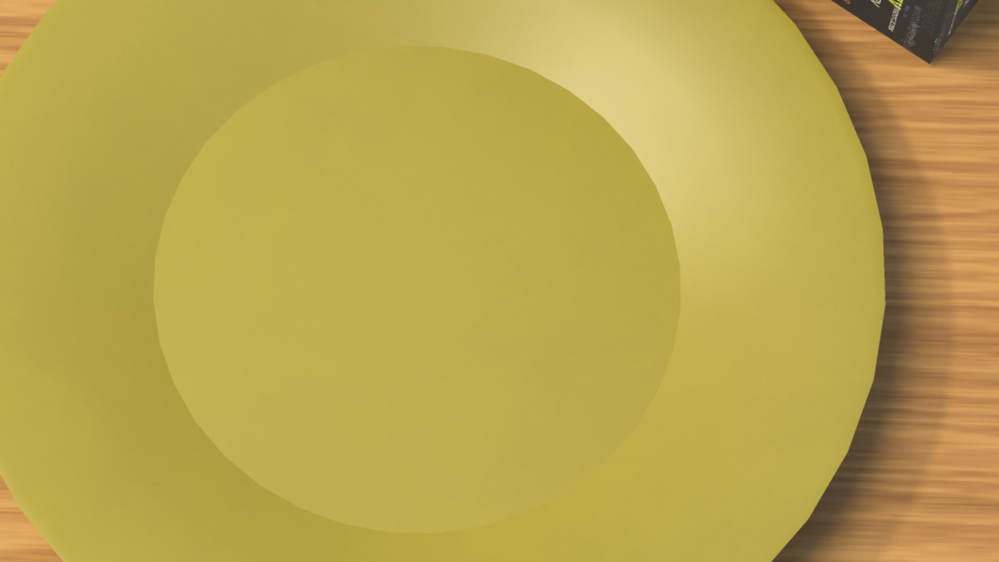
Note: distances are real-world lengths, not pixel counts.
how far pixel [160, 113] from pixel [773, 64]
around 145 mm
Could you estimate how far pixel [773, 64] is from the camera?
around 886 mm
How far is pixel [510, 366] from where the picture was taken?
around 869 mm
